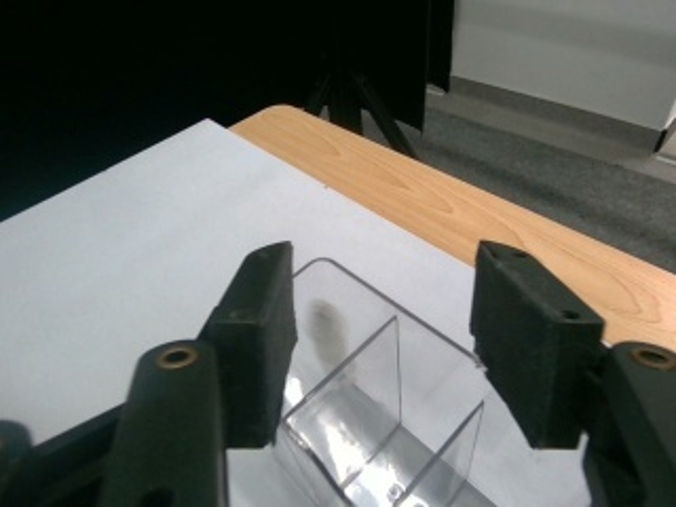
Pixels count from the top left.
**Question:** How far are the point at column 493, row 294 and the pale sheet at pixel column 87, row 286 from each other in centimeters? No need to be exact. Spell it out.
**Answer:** thirty-four centimetres

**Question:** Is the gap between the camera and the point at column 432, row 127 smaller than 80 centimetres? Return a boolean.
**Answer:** false

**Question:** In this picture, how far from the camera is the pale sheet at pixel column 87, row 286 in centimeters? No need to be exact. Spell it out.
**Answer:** thirty-five centimetres

